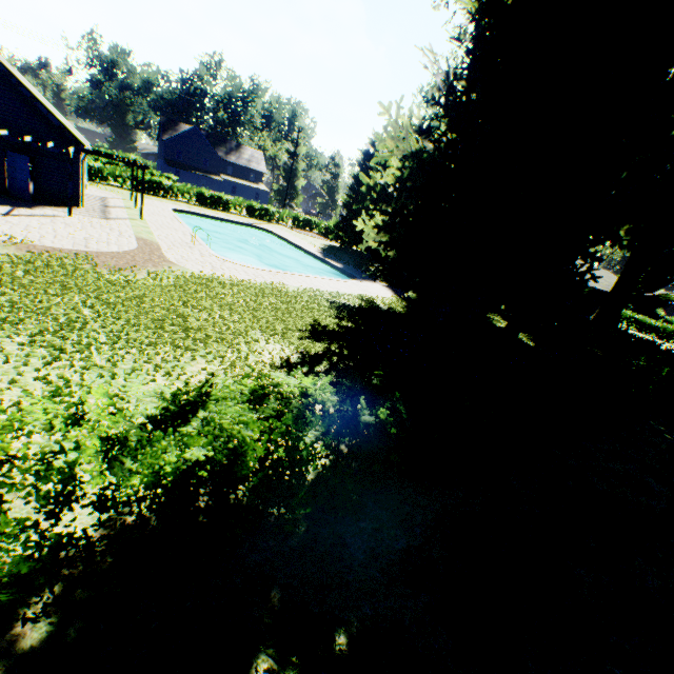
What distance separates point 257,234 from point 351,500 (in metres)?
35.5

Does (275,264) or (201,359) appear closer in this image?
(201,359)

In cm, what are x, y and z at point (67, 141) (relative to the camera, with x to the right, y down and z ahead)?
(-1471, -1068, 1842)

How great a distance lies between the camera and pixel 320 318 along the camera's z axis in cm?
1294

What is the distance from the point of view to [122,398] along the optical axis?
586 centimetres

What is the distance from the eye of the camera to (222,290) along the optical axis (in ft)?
42.1

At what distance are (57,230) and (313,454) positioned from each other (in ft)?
55.4

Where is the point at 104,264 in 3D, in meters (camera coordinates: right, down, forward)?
(-8.17, -2.54, 11.85)

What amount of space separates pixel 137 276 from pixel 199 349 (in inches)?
225

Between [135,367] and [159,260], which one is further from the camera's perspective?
[159,260]

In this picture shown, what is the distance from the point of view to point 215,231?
1364 inches

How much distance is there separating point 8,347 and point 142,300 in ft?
12.2

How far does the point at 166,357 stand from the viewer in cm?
754

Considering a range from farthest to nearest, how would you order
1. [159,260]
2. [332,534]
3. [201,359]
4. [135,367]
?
[159,260]
[201,359]
[135,367]
[332,534]

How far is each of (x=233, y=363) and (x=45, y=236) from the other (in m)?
11.4

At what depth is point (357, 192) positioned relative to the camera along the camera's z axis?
36406 millimetres

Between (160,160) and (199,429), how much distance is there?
8348cm

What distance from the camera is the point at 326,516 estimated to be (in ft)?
15.8

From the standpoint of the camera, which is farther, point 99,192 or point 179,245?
point 99,192

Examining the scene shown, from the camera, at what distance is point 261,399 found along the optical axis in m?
4.15

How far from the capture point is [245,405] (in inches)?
137

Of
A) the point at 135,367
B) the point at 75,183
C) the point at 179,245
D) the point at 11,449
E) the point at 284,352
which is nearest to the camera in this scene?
the point at 11,449

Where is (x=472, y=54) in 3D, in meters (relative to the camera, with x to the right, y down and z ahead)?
(4.95, -10.34, 12.32)
